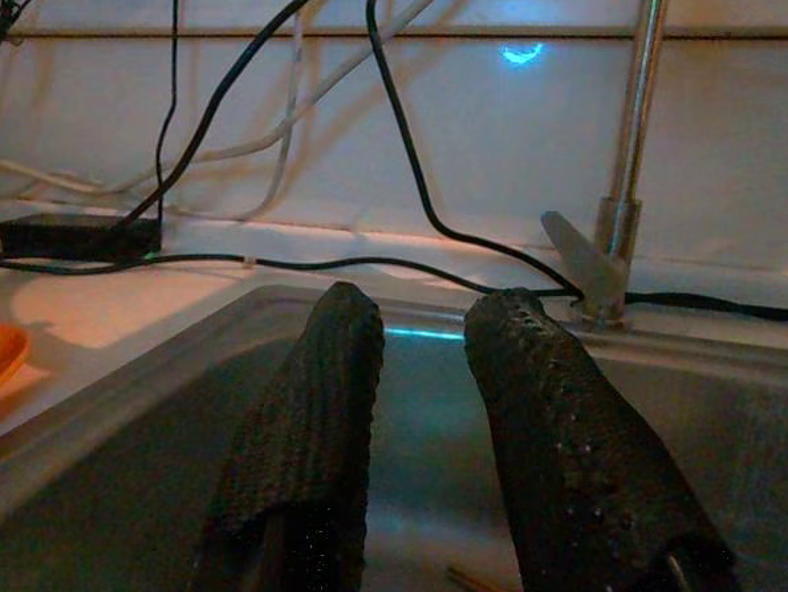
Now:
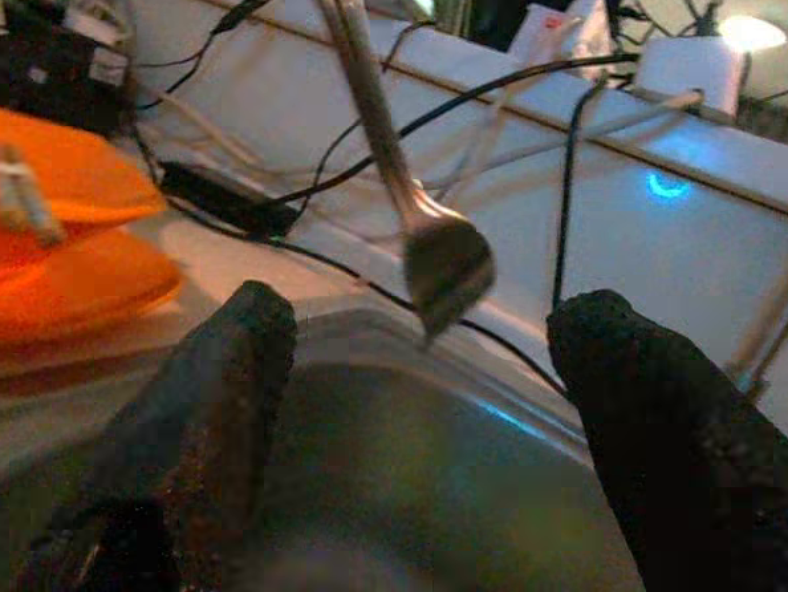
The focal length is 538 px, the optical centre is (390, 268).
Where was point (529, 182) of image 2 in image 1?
[364, 100]
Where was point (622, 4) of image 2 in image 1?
out of view
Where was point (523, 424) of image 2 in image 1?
[447, 333]
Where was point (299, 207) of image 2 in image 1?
[155, 215]
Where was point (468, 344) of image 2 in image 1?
[376, 280]
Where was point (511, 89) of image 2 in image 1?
[305, 13]
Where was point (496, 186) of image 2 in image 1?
[335, 117]
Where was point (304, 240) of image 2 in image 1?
[180, 246]
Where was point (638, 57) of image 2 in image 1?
out of view
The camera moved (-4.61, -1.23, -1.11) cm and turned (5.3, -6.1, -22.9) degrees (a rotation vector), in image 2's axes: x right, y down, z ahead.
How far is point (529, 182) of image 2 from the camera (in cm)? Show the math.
Match in image 1: (364, 100)
Lens distortion: small
Without the rotation = (364, 100) rotated by (-5.3, 6.1, 22.9) degrees = (476, 165)
Disparity in x = 476 - 529 = -53 px
Pixels from centre = 476 - 390 = 86 px
Depth = (focal length * move right - pixels from centre * move ahead) / disparity = (538 * (-4.61) - 86 * (-1.11)) / (-53) = (-2480.18 - (-95.46)) / (-53) = -2384.72 / (-53) = 45.0 cm
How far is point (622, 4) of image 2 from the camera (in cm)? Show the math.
Match in image 1: out of view, so can't triangulate
Depth: about 47.3 cm
